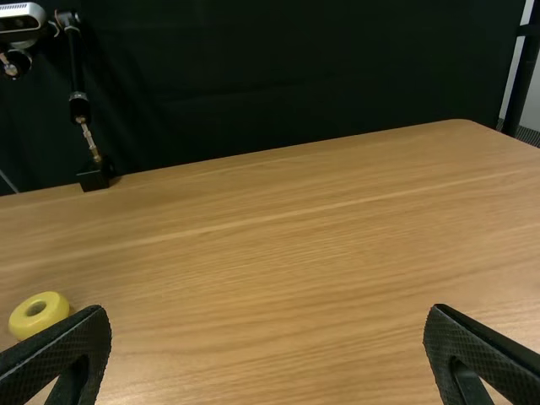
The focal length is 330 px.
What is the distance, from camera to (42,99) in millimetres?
627

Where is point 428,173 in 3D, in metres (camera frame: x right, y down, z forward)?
(0.238, -0.045, 0.473)

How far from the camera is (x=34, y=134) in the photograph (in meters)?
0.658

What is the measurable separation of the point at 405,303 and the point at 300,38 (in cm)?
56.6

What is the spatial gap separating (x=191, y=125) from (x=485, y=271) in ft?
1.996

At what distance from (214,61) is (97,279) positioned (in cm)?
48.9

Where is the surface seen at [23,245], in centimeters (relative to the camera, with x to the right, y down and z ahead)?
(-33.0, 5.7, 44.3)

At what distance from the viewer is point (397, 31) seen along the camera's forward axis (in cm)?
66.7

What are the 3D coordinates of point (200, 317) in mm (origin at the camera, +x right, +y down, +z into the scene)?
(-58, 104, 298)

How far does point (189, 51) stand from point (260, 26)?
0.487ft

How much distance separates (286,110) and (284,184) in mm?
290

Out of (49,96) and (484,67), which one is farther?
(484,67)

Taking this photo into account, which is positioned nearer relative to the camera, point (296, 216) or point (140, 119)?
point (296, 216)

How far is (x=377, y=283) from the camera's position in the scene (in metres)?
0.306

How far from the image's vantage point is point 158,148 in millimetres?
745

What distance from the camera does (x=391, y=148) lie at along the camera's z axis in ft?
1.848

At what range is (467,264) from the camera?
1.021ft

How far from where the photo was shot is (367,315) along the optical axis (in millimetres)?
276

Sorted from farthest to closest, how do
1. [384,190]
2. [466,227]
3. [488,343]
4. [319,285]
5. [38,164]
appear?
[38,164], [384,190], [466,227], [319,285], [488,343]

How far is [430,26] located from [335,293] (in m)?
0.642

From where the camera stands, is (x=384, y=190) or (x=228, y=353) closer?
(x=228, y=353)

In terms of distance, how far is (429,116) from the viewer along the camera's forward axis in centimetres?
76.2

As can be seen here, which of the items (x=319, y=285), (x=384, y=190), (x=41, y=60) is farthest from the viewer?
(x=41, y=60)
